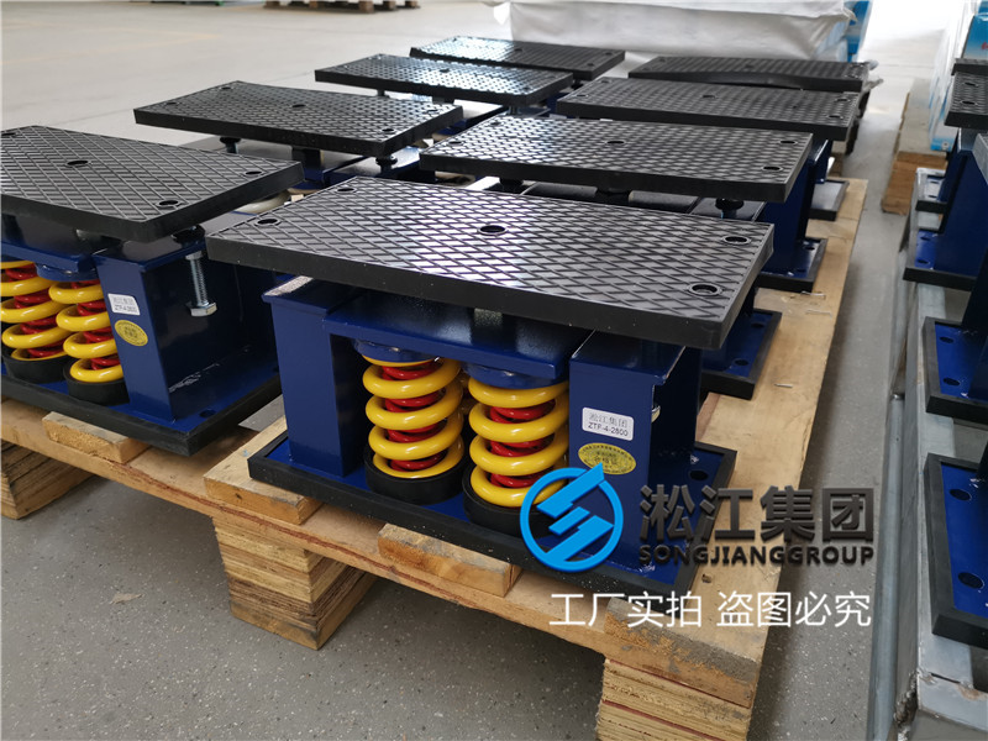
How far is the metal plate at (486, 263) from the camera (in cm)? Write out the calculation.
Edge pixels: (216, 231), (746, 299)
True size ≈ 42.6 cm
Apparent size = √((746 − 216)² + (299 − 231)²) = 534 px
Focal length ≈ 770 px
Distance = focal length × true size / apparent size = 770 × 42.6 / 534 = 61.4 cm
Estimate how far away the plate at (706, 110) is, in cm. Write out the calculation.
Edge pixels: (559, 99), (855, 120)
True size ≈ 44.3 cm
Apparent size = √((855 − 559)² + (120 − 99)²) = 297 px
Distance = focal length × true size / apparent size = 770 × 44.3 / 297 = 114.9 cm
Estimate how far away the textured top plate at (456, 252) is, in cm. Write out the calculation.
Edge pixels: (207, 235), (744, 300)
True size ≈ 43.2 cm
Apparent size = √((744 − 207)² + (300 − 235)²) = 541 px
Distance = focal length × true size / apparent size = 770 × 43.2 / 541 = 61.5 cm
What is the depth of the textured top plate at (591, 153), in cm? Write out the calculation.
Edge pixels: (425, 150), (798, 174)
True size ≈ 43.1 cm
Apparent size = √((798 − 425)² + (174 − 150)²) = 374 px
Distance = focal length × true size / apparent size = 770 × 43.1 / 374 = 88.7 cm
